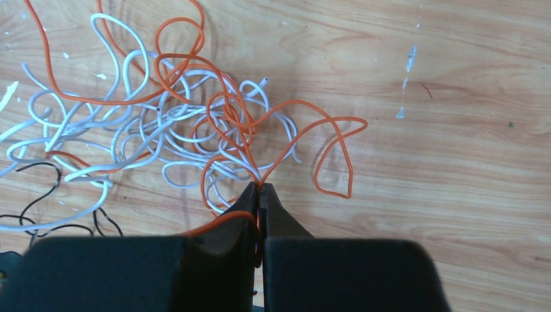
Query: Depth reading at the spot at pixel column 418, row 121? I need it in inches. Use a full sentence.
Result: The distance from the camera to the spot at pixel column 418, row 121 comes out to 6.6 in.
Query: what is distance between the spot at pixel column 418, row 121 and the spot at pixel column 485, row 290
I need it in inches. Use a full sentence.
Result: The spot at pixel column 418, row 121 and the spot at pixel column 485, row 290 sit about 4.7 in from each other.
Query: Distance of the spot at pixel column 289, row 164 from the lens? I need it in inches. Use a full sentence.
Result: Looking through the camera, the spot at pixel column 289, row 164 is about 7.0 in away.
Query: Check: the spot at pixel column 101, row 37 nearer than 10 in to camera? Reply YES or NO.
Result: YES
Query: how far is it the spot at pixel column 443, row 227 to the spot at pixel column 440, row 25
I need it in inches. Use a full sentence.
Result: As the crow flies, the spot at pixel column 443, row 227 to the spot at pixel column 440, row 25 is 4.8 in.
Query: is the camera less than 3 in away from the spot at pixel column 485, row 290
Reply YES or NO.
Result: NO
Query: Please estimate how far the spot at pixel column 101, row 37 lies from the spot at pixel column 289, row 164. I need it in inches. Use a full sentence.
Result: The vector from the spot at pixel column 101, row 37 to the spot at pixel column 289, row 164 has a length of 5.6 in.
